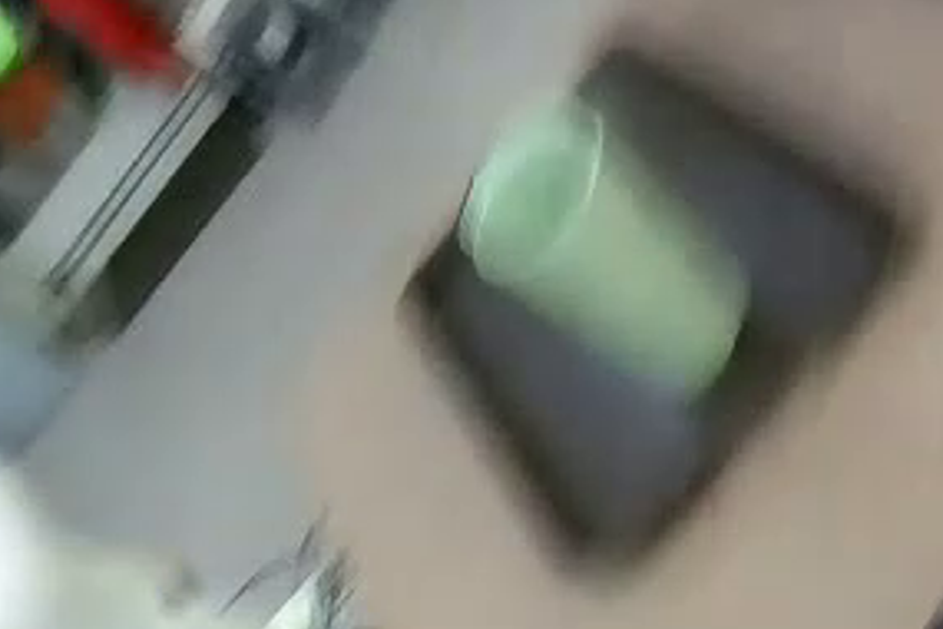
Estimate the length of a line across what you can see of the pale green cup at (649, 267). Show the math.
True size ≈ 18.1 cm
Opposite edges: (487, 159), (740, 328)
Apparent size = √((740 - 487)² + (328 - 159)²) = 304 px
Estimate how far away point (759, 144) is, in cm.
75.6
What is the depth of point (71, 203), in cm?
443.4
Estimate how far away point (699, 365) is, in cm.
70.2
